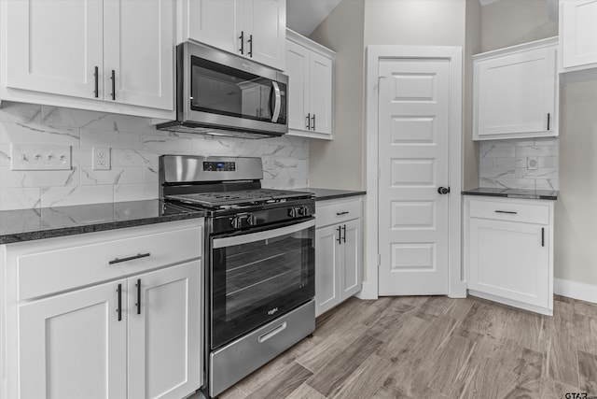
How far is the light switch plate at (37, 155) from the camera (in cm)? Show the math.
Edges: (10, 157), (71, 157)
True size ≈ 30.2 cm
Apparent size = 71 − 10 = 61 px
Focal length ≈ 340 px
Depth = focal length × true size / apparent size = 340 × 30.2 / 61 = 168.3 cm
